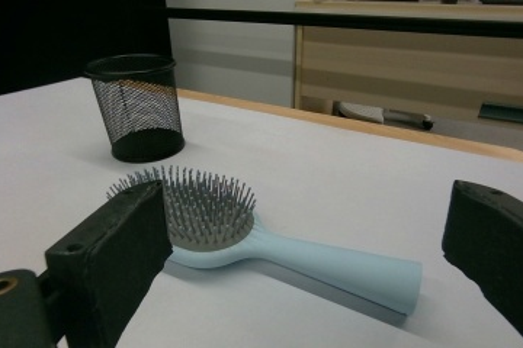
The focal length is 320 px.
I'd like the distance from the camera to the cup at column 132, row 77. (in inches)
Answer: ~12in
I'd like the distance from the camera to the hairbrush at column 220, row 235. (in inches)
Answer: ~8in
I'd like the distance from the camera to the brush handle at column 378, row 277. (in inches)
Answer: ~7in
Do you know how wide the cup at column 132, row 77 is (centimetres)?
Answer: ~8cm
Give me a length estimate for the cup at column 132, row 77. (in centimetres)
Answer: ~12cm
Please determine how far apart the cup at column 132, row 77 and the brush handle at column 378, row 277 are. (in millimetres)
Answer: ~272mm
